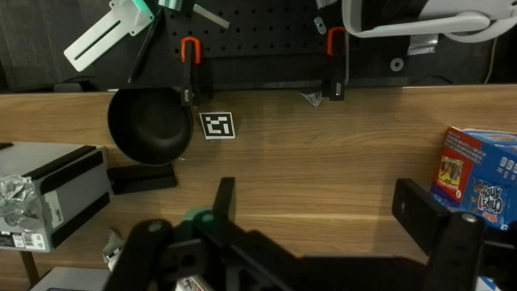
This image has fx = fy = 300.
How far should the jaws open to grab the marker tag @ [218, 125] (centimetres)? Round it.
Approximately 7 cm.
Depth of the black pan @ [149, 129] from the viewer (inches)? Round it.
Approximately 26 in.
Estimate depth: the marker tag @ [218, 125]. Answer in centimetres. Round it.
Approximately 62 cm.
